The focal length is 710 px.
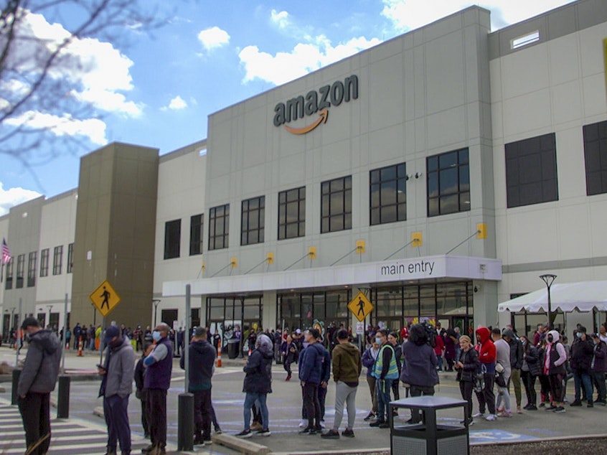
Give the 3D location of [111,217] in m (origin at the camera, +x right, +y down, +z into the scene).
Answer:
(-14.87, -0.75, 54.72)

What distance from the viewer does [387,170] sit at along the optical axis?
35.0 meters

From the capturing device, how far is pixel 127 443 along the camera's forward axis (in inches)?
390

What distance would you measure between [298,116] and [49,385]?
3256 cm

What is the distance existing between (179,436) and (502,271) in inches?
871

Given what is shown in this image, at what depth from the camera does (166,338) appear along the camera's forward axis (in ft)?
35.7

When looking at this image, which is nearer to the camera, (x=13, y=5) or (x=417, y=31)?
(x=13, y=5)

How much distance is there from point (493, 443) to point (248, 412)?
13.5ft

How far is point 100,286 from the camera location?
20.3 m

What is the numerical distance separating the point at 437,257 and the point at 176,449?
64.8 ft

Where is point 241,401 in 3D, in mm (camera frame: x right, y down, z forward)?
(-1649, 4622, 18766)

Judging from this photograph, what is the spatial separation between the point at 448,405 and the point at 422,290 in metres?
25.5

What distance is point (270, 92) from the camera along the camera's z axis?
43500 mm

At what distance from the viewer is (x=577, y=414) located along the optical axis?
1582cm

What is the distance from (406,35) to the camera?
1369 inches

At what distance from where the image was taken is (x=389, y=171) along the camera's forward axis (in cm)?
3481

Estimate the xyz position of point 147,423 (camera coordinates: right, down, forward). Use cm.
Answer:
(-274, 343, 1241)

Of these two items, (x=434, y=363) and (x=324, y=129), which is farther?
(x=324, y=129)

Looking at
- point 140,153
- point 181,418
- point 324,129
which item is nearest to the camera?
point 181,418

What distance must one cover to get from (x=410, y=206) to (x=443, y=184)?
2035 mm

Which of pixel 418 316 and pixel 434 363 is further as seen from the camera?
pixel 418 316

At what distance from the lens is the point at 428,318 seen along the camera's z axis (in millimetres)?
32500

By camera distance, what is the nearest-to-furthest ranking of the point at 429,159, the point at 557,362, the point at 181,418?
the point at 181,418, the point at 557,362, the point at 429,159
